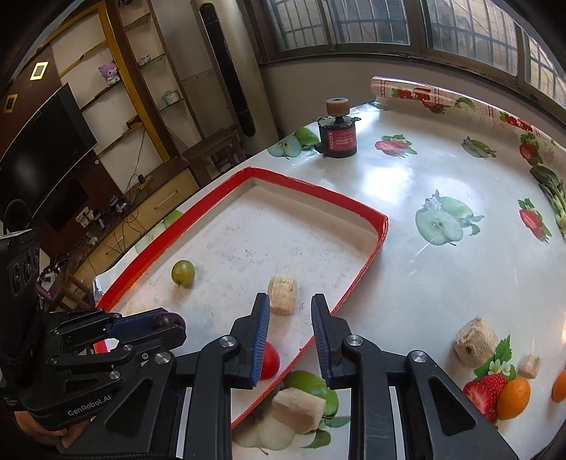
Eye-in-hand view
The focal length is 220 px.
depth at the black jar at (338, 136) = 11.4 inches
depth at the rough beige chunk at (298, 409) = 4.3 inches
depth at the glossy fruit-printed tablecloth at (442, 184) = 9.2 inches
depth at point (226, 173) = 12.2 inches
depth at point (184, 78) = 54.6 inches
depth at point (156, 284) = 8.7 inches
